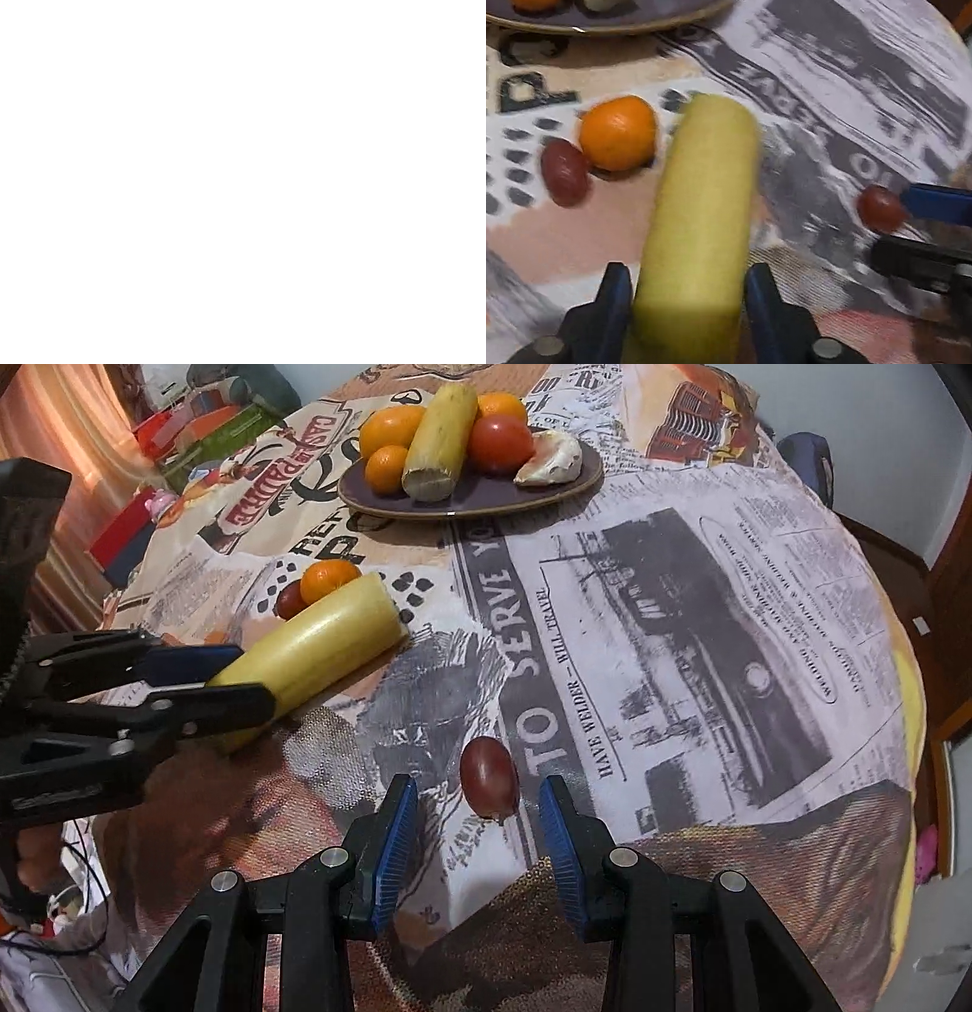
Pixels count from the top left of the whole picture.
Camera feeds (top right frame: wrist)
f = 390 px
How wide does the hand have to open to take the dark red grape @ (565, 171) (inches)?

0.7 in

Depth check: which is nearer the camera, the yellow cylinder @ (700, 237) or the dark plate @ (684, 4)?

the yellow cylinder

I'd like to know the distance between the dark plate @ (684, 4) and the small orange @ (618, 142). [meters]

0.117 m

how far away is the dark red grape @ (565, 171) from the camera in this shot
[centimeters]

14.3 cm

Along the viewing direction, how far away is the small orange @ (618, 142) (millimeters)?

147 mm

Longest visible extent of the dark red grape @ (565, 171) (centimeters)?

3.0 cm

